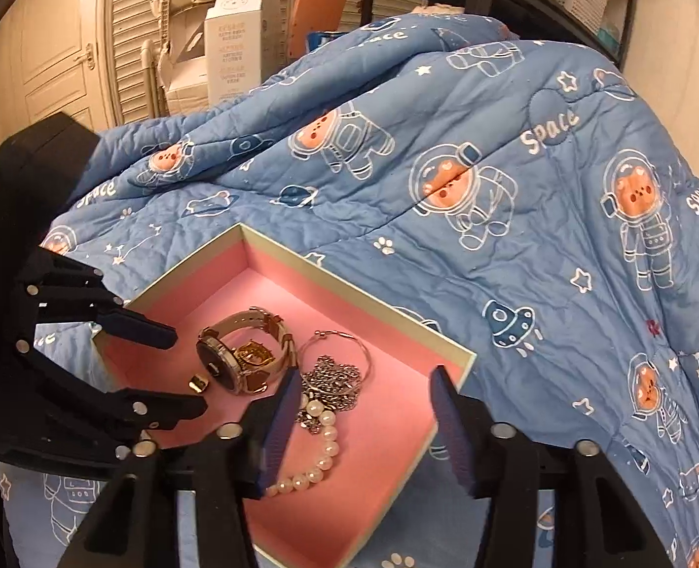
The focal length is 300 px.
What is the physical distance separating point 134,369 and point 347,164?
270mm

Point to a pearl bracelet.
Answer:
[327,448]

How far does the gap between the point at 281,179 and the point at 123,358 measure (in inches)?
9.65

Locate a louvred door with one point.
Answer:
[133,49]

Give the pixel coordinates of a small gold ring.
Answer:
(199,383)

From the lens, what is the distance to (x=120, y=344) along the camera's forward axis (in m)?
0.168

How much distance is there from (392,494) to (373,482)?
5.0cm

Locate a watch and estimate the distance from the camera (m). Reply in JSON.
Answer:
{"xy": [227, 358], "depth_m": 0.164}

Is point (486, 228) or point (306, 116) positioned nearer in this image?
point (486, 228)

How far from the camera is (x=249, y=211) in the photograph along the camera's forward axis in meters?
0.315

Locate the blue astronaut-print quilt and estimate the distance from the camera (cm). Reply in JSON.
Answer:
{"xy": [513, 197], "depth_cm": 24.1}

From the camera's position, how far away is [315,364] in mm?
200

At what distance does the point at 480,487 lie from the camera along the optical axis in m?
0.059

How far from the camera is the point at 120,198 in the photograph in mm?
297

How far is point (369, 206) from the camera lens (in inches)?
11.88

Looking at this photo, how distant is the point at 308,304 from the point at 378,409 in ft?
0.321

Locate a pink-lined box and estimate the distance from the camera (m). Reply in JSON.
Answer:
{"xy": [444, 350], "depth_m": 0.172}

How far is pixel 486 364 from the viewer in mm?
207

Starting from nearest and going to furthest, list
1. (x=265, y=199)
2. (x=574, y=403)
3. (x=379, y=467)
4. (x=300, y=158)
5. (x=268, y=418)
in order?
1. (x=268, y=418)
2. (x=379, y=467)
3. (x=574, y=403)
4. (x=300, y=158)
5. (x=265, y=199)

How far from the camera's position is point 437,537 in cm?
12.5

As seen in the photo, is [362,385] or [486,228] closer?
[362,385]

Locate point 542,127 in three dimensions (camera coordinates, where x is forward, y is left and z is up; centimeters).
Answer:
(20.9, -17.4, 14.6)

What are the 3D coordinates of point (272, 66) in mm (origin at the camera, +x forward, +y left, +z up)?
(515, 171, 466)
